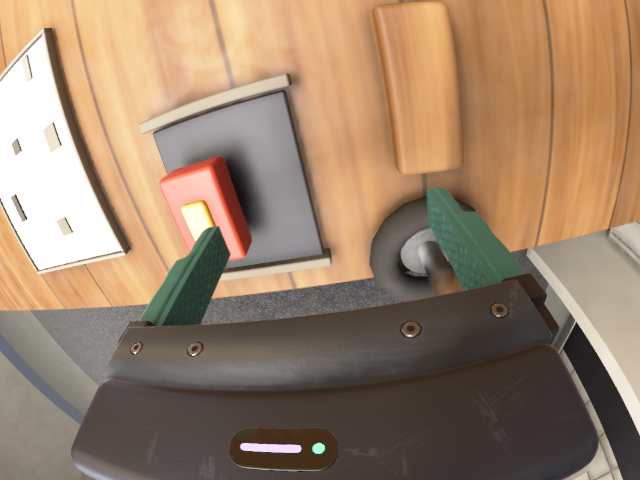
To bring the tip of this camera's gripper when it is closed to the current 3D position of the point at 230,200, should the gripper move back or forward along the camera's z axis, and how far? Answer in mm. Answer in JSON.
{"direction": "forward", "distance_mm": 60}

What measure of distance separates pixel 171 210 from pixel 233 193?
2.01 inches

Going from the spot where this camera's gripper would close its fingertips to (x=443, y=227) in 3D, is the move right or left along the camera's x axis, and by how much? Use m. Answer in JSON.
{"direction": "right", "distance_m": 0.053}

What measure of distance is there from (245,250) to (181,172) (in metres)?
0.079

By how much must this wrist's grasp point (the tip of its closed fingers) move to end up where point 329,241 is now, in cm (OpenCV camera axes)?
(0.8, 1.0, 12.4)

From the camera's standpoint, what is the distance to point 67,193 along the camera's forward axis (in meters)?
0.239

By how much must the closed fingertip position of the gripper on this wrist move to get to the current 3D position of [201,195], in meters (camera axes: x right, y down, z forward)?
(-0.087, -0.023, 0.047)

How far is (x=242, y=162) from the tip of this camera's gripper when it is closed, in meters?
0.112

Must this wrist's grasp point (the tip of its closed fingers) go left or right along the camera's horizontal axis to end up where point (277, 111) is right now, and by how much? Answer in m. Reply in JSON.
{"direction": "left", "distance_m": 0.033}

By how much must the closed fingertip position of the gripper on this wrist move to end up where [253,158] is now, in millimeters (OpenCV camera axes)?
(-54, -56, 72)

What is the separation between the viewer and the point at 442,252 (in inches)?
9.92

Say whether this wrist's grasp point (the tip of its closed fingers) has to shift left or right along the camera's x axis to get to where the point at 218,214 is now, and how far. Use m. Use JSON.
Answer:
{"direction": "left", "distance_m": 0.076}

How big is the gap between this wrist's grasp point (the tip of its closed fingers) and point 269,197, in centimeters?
10.4

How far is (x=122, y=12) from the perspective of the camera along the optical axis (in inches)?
6.20

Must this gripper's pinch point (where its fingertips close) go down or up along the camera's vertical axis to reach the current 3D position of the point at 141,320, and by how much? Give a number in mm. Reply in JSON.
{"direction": "down", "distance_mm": 40}

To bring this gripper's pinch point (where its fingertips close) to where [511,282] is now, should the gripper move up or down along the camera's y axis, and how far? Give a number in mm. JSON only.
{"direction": "down", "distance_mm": 19}

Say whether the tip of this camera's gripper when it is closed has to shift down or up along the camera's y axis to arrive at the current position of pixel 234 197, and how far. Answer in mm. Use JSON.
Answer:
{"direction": "up", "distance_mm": 24}

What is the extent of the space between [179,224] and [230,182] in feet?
0.172

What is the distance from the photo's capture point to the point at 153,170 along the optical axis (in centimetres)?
23.9

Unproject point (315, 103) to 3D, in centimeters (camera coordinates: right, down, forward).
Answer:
(-0.3, -10.5, 21.0)
